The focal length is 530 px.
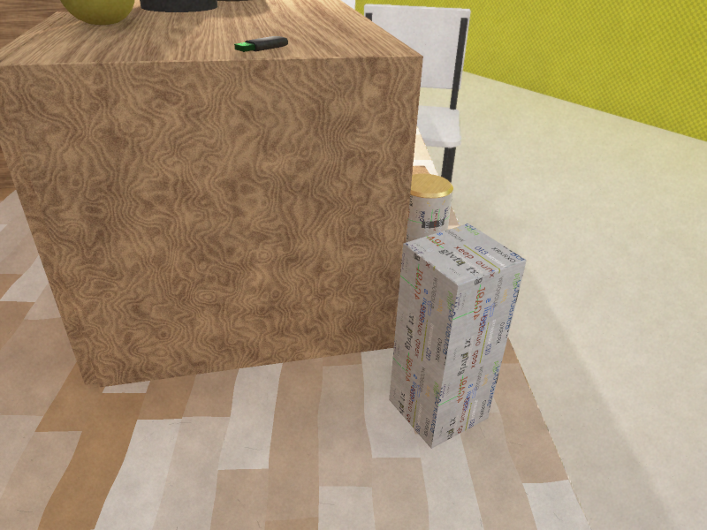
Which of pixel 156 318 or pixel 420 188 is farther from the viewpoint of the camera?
pixel 420 188

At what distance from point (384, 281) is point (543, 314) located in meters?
1.447

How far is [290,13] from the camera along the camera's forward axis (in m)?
0.613

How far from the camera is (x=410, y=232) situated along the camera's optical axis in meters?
0.744

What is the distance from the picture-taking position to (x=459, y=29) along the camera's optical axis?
2.113 m

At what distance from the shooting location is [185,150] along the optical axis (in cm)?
43.9

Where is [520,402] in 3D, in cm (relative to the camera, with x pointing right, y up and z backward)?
(17.3, -14.2, -55.1)

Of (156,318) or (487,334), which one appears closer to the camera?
(487,334)

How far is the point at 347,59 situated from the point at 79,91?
20.6 cm

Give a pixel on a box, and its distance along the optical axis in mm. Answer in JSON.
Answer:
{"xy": [452, 329], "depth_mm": 420}

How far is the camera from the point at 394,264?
551 millimetres

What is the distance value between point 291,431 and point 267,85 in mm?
317

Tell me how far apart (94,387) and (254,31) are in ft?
1.301

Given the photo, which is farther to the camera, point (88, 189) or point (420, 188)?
point (420, 188)

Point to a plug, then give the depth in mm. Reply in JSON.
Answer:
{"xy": [262, 43], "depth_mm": 439}

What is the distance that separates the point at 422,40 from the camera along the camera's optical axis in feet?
7.087

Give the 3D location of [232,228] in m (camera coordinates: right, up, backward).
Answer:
(-0.111, 0.034, -0.487)

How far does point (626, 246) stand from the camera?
2262mm

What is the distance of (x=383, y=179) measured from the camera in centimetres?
49.4
